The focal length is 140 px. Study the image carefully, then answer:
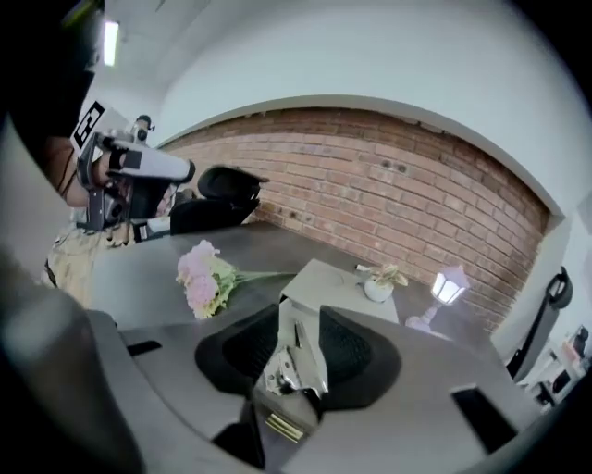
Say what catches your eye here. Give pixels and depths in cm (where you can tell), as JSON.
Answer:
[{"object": "small potted plant", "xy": [377, 287], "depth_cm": 27.1}, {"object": "container", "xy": [289, 318]}, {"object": "little lamp", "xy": [445, 289]}]

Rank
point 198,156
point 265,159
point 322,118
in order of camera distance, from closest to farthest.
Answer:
point 322,118 < point 265,159 < point 198,156

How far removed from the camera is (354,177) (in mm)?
599

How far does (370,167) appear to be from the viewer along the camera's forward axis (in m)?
0.557

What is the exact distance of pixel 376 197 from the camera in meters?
0.573

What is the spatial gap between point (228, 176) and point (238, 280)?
1.331ft

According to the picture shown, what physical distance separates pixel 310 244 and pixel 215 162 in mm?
1104

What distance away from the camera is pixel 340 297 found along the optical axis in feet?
0.910

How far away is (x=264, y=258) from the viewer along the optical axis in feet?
1.486

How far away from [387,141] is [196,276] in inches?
32.20

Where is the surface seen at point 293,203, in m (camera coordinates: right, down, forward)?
(-0.032, -0.192, 0.766)

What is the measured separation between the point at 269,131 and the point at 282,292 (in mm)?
925

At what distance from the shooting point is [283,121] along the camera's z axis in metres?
0.692

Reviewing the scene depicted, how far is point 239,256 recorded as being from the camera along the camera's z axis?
0.425 metres

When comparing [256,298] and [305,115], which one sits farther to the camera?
[305,115]

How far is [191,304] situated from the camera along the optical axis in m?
0.196

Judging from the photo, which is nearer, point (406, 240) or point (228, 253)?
point (228, 253)

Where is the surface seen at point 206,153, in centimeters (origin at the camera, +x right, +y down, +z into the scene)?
(-89.2, -81.2, 107.7)
